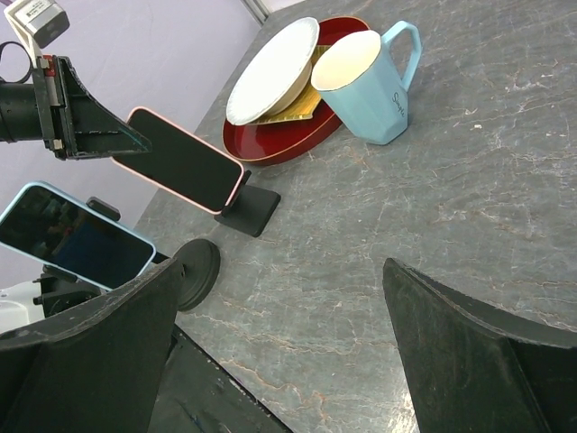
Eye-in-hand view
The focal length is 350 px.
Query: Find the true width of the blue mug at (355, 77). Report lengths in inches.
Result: Around 4in
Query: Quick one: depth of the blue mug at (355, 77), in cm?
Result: Around 34cm
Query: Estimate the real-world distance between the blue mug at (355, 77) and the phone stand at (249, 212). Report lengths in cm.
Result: Around 24cm
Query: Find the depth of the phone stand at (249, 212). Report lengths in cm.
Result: Around 51cm
